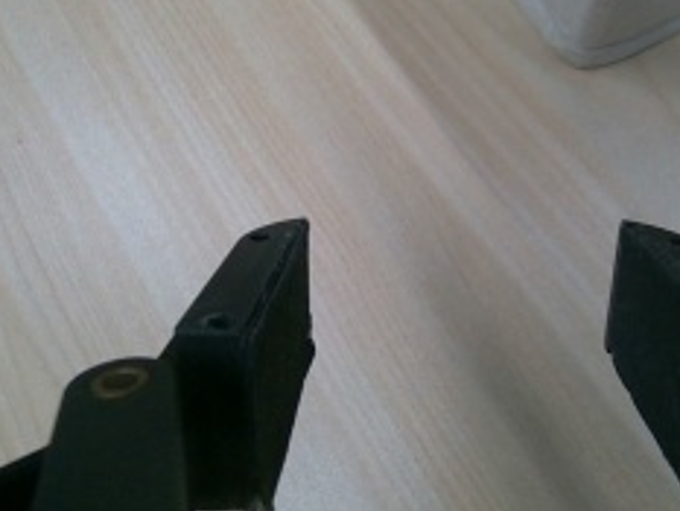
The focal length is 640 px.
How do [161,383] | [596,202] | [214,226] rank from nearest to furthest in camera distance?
[161,383] < [596,202] < [214,226]

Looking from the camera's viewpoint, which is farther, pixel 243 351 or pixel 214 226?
pixel 214 226

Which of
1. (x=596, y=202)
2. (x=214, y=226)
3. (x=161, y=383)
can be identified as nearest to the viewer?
(x=161, y=383)

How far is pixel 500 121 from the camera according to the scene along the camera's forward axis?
0.550 ft

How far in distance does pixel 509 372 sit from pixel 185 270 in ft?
0.30

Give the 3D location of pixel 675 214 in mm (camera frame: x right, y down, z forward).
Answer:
(86, -10, 155)

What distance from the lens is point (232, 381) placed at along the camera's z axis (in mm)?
72

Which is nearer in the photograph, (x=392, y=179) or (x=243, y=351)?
(x=243, y=351)

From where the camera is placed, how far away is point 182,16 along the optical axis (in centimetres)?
19.1

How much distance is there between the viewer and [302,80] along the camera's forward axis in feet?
0.59

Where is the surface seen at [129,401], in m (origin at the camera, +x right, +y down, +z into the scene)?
(-0.021, 0.015, 0.067)

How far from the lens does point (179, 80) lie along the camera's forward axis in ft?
0.62

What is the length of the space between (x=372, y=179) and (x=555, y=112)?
0.05 metres

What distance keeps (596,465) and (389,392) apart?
54 mm

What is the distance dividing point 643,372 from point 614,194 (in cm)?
8.2

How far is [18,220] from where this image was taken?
0.632 ft

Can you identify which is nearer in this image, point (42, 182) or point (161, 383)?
point (161, 383)

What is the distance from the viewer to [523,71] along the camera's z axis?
0.551 feet

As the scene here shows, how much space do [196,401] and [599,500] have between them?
118 mm

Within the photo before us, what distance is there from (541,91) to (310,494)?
0.12 meters

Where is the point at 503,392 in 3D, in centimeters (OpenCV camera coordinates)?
(4.1, 3.4, 15.9)

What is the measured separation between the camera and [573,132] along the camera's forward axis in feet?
0.54

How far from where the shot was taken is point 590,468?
152 mm
